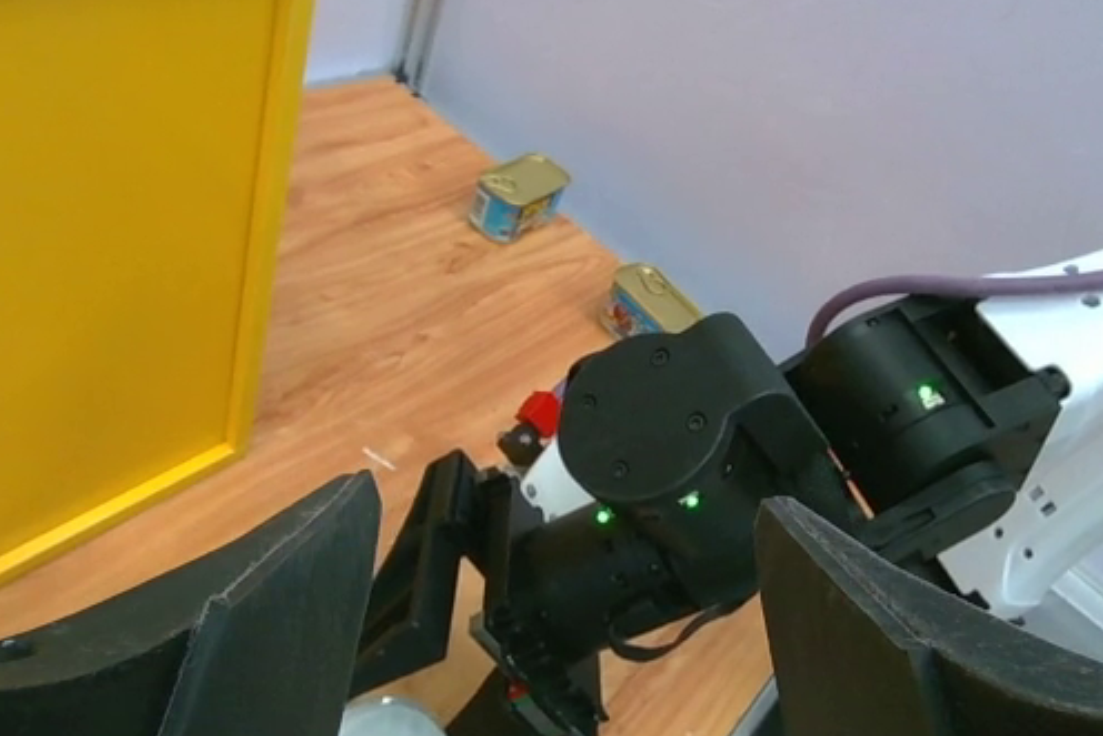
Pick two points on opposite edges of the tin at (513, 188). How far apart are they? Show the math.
Actual size ≈ 6.5 cm
Edges: (501, 166), (535, 226)
Size in pixels = √((535 - 501)² + (226 - 166)²) = 69 px
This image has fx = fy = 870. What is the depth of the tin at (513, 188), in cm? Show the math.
Depth = focal length · actual size / size in pixels = 870 · 6.5 / 69 = 82.0 cm
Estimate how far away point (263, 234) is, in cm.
43.8
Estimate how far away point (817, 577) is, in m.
0.11
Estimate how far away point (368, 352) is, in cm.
67.1
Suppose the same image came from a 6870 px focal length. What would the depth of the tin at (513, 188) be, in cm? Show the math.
Depth = focal length · actual size / size in pixels = 6870 · 6.5 / 69 = 647.2 cm
